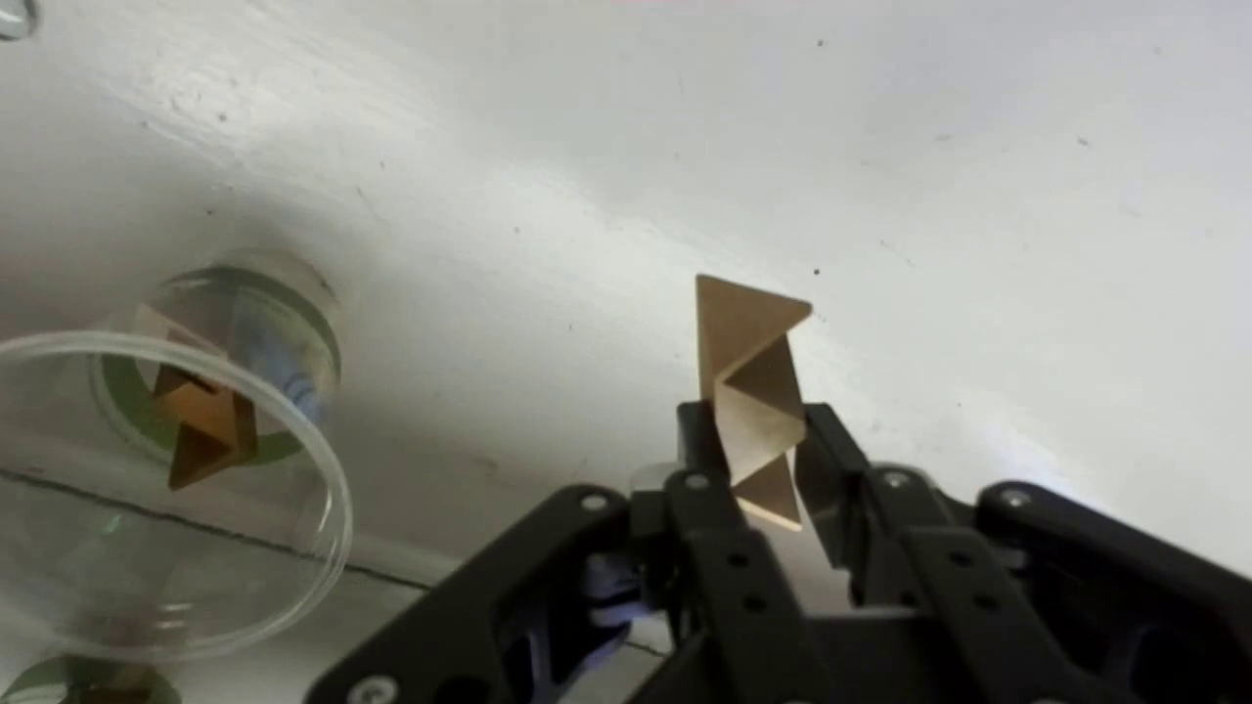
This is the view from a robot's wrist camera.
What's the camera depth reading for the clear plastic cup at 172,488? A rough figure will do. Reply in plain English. Around 0.22 m.
